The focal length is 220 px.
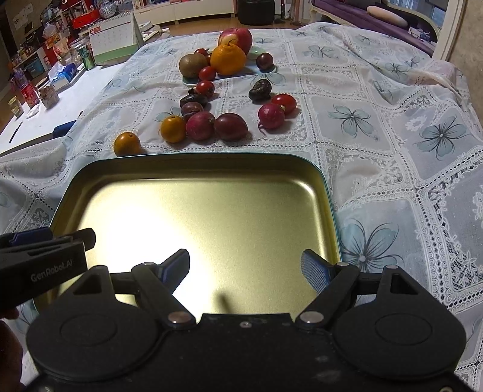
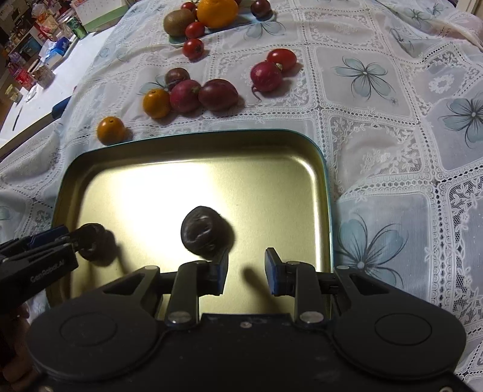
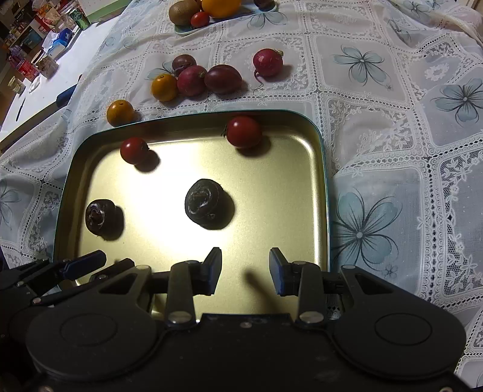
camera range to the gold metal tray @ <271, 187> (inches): 8.6
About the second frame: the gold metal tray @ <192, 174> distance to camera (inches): 8.9
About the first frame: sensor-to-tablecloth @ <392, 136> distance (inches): 11.4
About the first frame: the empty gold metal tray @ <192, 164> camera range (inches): 10.0
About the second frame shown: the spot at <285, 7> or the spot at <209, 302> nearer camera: spot at <209, 302>
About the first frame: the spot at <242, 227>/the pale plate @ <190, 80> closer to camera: spot at <242, 227>
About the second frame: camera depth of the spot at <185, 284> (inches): 2.9
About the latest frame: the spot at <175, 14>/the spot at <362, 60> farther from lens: spot at <175, 14>
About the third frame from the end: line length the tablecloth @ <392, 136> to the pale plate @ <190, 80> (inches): 14.9
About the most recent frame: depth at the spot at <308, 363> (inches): 1.6
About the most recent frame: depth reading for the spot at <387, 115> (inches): 8.5
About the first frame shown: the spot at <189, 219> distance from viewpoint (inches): 9.1
